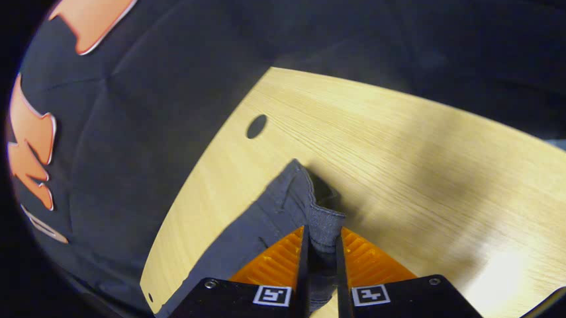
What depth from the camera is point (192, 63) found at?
37.0cm

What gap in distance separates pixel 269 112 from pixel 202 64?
0.197 m

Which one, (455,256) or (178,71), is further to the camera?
(178,71)

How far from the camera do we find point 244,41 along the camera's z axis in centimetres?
40.4

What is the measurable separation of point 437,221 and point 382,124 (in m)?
0.127

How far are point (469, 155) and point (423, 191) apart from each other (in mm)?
56

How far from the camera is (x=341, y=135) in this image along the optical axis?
235mm

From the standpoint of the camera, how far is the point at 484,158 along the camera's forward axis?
0.116 meters

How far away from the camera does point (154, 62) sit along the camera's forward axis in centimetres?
32.5

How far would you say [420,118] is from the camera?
176 millimetres

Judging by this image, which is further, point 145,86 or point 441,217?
point 145,86

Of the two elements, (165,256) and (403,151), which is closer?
(403,151)

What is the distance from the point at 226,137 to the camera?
42.9 centimetres

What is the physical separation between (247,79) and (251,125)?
6.47 inches

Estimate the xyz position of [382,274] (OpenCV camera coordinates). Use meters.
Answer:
(0.042, 0.062, 0.076)

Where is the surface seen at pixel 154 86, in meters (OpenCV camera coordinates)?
(-0.271, -0.156, 0.353)

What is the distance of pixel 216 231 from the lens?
307mm
